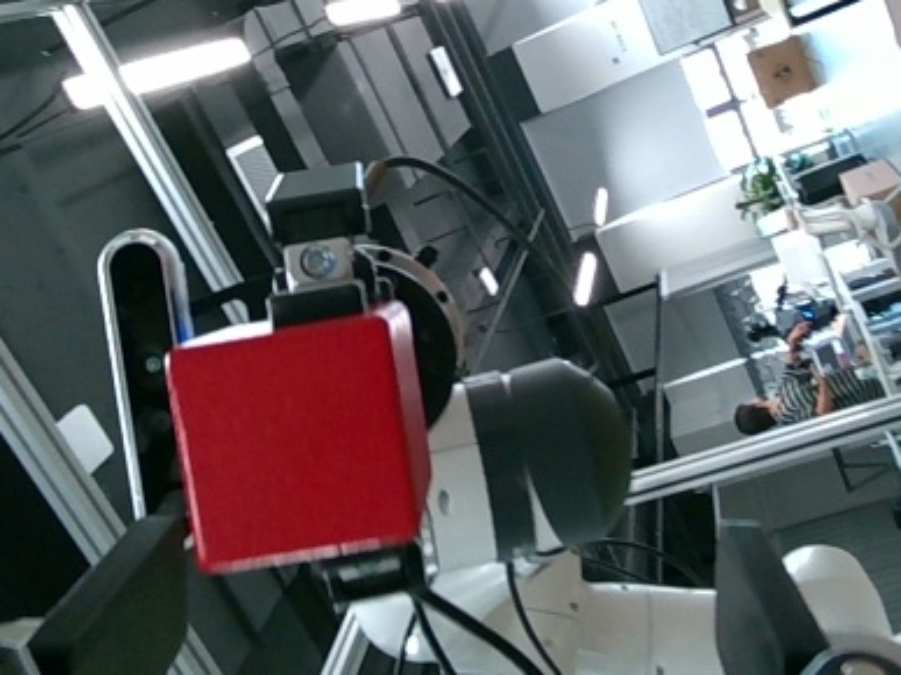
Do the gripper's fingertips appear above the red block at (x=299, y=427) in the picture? no
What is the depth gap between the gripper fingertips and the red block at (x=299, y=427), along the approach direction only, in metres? 0.065
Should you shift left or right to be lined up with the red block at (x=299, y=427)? left
